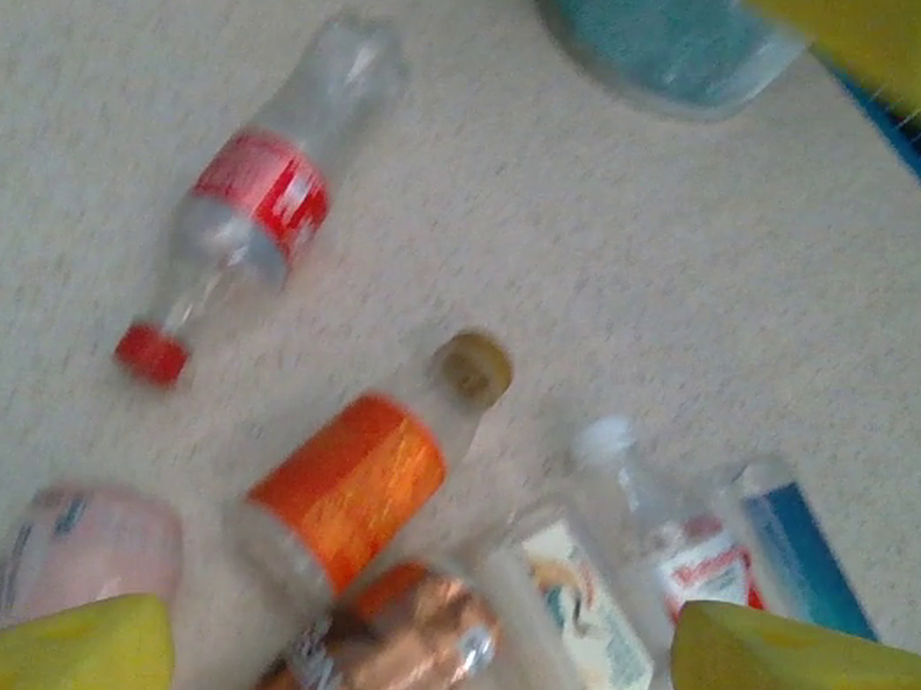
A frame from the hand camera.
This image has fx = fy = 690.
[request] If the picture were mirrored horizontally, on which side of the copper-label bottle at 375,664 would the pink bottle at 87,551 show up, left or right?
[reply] right
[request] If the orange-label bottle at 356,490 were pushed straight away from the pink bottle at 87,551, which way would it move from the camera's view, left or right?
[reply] right
